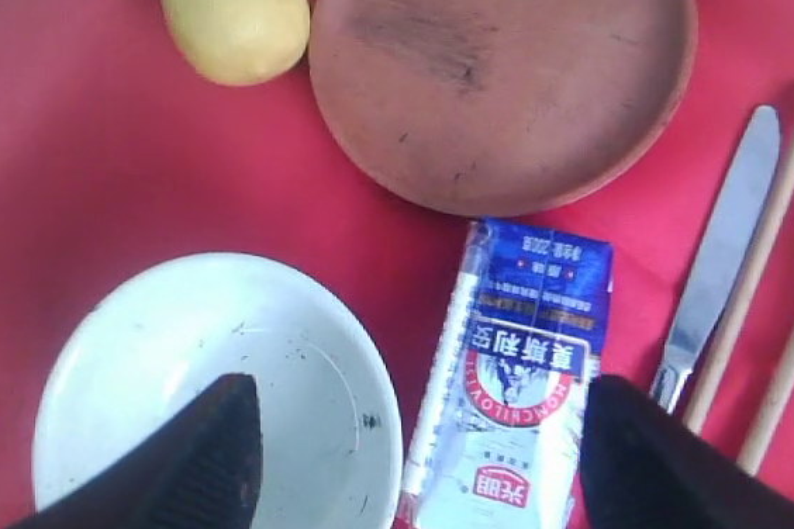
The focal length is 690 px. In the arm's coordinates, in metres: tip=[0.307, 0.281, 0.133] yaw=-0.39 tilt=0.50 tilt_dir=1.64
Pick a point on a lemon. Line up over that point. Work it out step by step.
Lemon: at (234, 2)
Spot straight below the gripper: (491, 366)
Gap right in the image ≈ -0.099 m
Gap up in the image ≈ 0.130 m
Image right, in the arm's axes = (cos(yaw), sin(yaw)) = (cos(-0.39), sin(-0.39)) = (0.925, -0.380)
Image up, in the arm's axes = (-sin(yaw), cos(yaw)) = (0.380, 0.925)
Move = gap right × image right + gap up × image up = -0.099 × (0.925, -0.380) + 0.130 × (0.380, 0.925) = (-0.042, 0.158) m
Goal = tip + move = (0.307, 0.281) + (-0.042, 0.158) = (0.265, 0.439) m
Distance to move = √((-0.042)² + 0.158²) = 0.163 m
Lined up before moving (within 0.02 m)? 0.163 ≥ 0.02, so no
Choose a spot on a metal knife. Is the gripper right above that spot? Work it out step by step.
Metal knife: at (738, 208)
Spot straight below the gripper: (491, 366)
Gap right in the image ≈ 0.083 m
Gap up in the image ≈ 0.055 m
Image right, in the arm's axes = (cos(yaw), sin(yaw)) = (cos(-0.39), sin(-0.39)) = (0.925, -0.380)
Image up, in the arm's axes = (-sin(yaw), cos(yaw)) = (0.380, 0.925)
Move = gap right × image right + gap up × image up = 0.083 × (0.925, -0.380) + 0.055 × (0.380, 0.925) = (0.098, 0.019) m
Goal = tip + move = (0.307, 0.281) + (0.098, 0.019) = (0.405, 0.300) m
Distance to move = √(0.098² + 0.019²) = 0.100 m
Lined up (within 0.02 m)? 0.100 ≥ 0.02, so no
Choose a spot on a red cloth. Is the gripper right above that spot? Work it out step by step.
Red cloth: at (116, 163)
Spot straight below the gripper: (491, 366)
Gap right in the image ≈ -0.171 m
Gap up in the image ≈ 0.077 m
Image right, in the arm's axes = (cos(yaw), sin(yaw)) = (cos(-0.39), sin(-0.39)) = (0.925, -0.380)
Image up, in the arm's axes = (-sin(yaw), cos(yaw)) = (0.380, 0.925)
Move = gap right × image right + gap up × image up = -0.171 × (0.925, -0.380) + 0.077 × (0.380, 0.925) = (-0.129, 0.136) m
Goal = tip + move = (0.307, 0.281) + (-0.129, 0.136) = (0.178, 0.417) m
Distance to move = √((-0.129)² + 0.136²) = 0.187 m
Lined up (within 0.02 m)? 0.187 ≥ 0.02, so no
